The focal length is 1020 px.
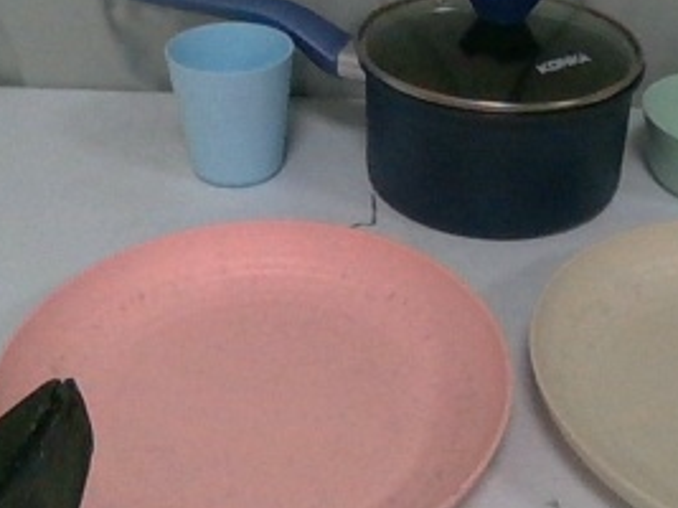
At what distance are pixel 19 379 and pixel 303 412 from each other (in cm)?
12.6

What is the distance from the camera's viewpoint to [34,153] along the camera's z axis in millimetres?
667

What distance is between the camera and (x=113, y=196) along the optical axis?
2.043 ft

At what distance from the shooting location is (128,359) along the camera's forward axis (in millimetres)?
491

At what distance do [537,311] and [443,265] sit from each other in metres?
0.056

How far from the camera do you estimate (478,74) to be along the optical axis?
1.797ft

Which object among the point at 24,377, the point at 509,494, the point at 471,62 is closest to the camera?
the point at 509,494

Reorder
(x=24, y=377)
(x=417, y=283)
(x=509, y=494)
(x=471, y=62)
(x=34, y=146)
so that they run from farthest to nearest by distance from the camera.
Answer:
(x=34, y=146)
(x=471, y=62)
(x=417, y=283)
(x=24, y=377)
(x=509, y=494)

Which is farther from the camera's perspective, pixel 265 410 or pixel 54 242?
pixel 54 242

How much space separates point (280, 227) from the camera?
21.38 inches

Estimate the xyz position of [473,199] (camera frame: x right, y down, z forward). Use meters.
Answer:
(0.076, -0.031, 0.565)

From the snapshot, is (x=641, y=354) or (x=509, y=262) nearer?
(x=641, y=354)

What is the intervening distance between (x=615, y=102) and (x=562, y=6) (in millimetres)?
105

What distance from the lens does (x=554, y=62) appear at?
0.551 metres

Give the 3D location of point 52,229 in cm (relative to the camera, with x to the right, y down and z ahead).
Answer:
(-16.6, -1.5, 59.6)

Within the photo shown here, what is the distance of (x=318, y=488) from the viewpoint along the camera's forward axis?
42.4cm

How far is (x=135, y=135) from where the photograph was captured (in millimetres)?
686

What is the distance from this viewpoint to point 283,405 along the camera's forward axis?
465 millimetres

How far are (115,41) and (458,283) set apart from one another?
13.08 inches

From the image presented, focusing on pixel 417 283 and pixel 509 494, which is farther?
pixel 417 283

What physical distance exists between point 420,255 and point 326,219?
0.099m

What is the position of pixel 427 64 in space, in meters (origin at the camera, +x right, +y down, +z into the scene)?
(0.050, -0.106, 0.561)

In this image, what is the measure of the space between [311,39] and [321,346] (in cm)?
21.4
